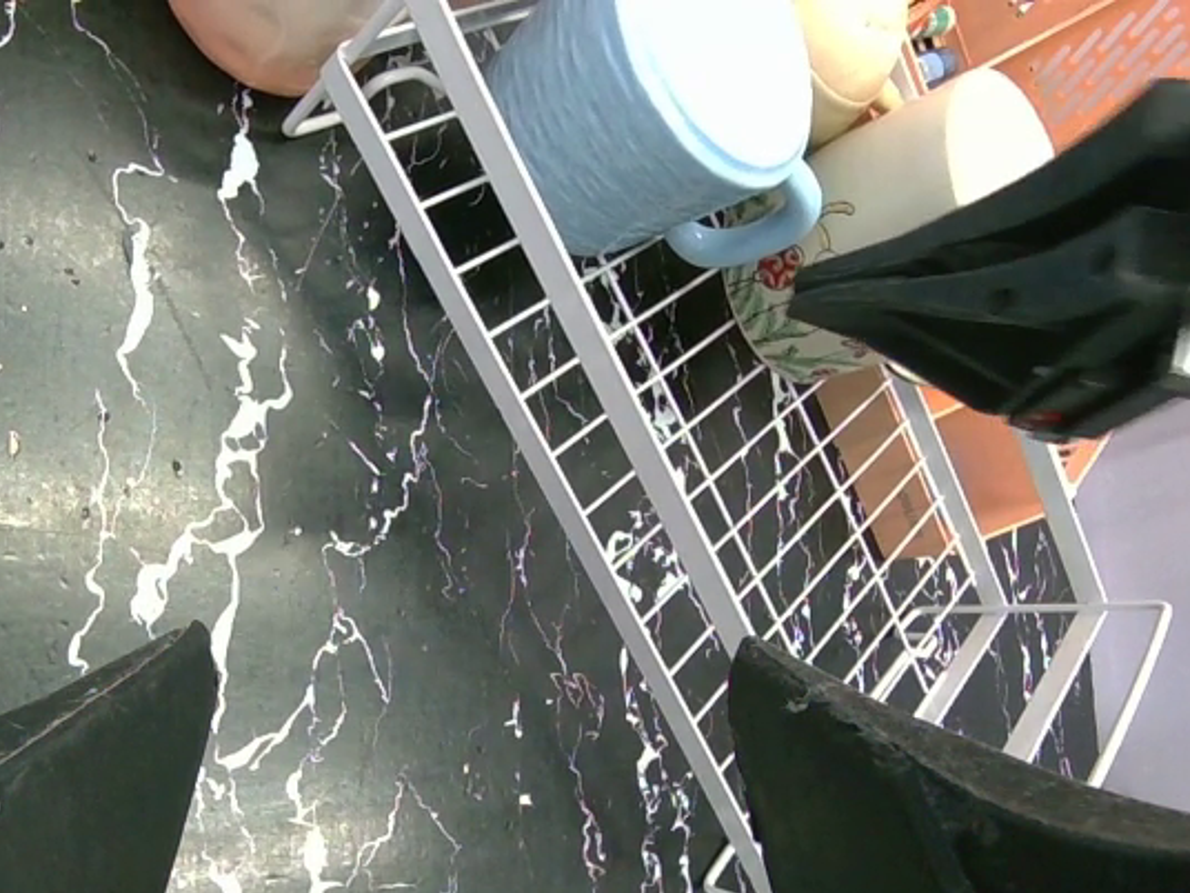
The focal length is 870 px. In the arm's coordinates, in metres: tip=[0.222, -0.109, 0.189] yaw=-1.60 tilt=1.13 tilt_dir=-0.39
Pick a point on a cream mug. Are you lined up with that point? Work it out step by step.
Cream mug: at (960, 143)
Going straight down, the gripper lands at: (161, 651)
Gap right in the image: about 0.240 m
Gap up in the image: about 0.191 m
Image right, in the arm's axes = (cos(yaw), sin(yaw)) = (cos(-1.60), sin(-1.60)) = (-0.029, -1.000)
Image up, in the arm's axes = (-sin(yaw), cos(yaw)) = (1.000, -0.029)
Move = gap right * image right + gap up * image up = 0.240 * (-0.029, -1.000) + 0.191 * (1.000, -0.029) = (0.184, -0.246) m
Target = tip + move = (0.222, -0.109) + (0.184, -0.246) = (0.406, -0.355) m
Distance to move = sqrt(0.184^2 + (-0.246)^2) = 0.307 m
Lined up (within 0.02 m)? 0.307 >= 0.02, so no
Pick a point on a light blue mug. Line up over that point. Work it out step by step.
Light blue mug: at (653, 112)
Going straight down, the gripper lands at: (161, 651)
Gap right in the image: about 0.107 m
Gap up in the image: about 0.169 m
Image right, in the arm's axes = (cos(yaw), sin(yaw)) = (cos(-1.60), sin(-1.60)) = (-0.029, -1.000)
Image up, in the arm's axes = (-sin(yaw), cos(yaw)) = (1.000, -0.029)
Move = gap right * image right + gap up * image up = 0.107 * (-0.029, -1.000) + 0.169 * (1.000, -0.029) = (0.166, -0.112) m
Target = tip + move = (0.222, -0.109) + (0.166, -0.112) = (0.388, -0.221) m
Distance to move = sqrt(0.166^2 + (-0.112)^2) = 0.200 m
Already lined up (within 0.02 m)? 0.200 >= 0.02, so no
